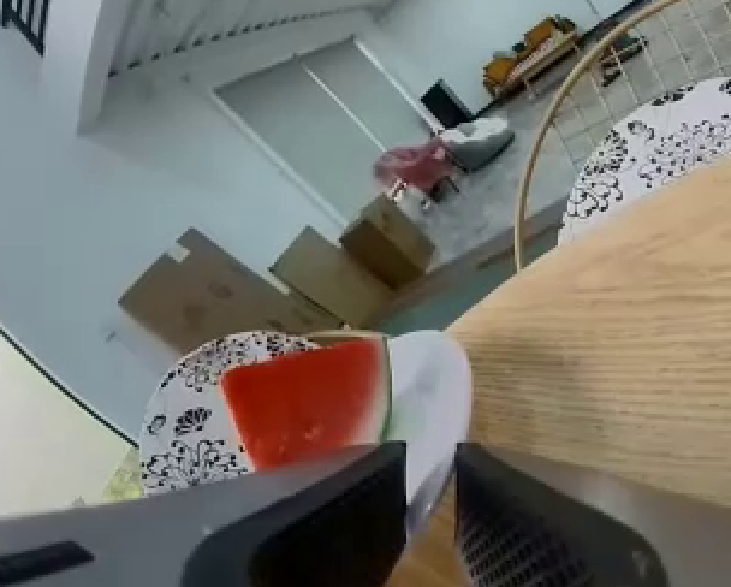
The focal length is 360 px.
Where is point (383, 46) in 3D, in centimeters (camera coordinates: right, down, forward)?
(16.3, -370.5, 483.9)

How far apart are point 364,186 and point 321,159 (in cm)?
53.7

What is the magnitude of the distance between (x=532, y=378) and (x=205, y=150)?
309.4 cm

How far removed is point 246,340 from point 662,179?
1.973 feet

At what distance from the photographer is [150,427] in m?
0.52

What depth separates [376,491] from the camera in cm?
9.2

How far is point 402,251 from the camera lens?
9.757ft

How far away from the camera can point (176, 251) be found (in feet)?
6.88

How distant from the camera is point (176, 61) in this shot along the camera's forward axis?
271.4 cm

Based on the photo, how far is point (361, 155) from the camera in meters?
3.91

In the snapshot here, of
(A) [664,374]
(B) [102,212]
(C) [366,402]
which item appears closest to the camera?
(A) [664,374]

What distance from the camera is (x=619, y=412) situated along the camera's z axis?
94mm

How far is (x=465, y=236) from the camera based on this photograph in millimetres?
2833

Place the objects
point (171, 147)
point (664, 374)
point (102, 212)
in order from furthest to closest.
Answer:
point (171, 147)
point (102, 212)
point (664, 374)

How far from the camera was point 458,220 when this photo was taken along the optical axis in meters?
3.23

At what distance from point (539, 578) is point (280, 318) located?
2.34 m

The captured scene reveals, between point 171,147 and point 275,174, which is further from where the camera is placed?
point 275,174

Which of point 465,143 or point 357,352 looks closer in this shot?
point 357,352

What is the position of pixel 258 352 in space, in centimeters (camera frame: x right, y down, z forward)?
(-16.0, 8.7, 54.2)

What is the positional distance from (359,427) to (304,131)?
12.381 feet

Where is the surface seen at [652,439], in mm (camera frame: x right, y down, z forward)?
(79, 43, 80)

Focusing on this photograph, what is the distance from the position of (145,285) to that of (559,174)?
266.8 cm

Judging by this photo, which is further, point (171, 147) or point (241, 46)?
point (241, 46)
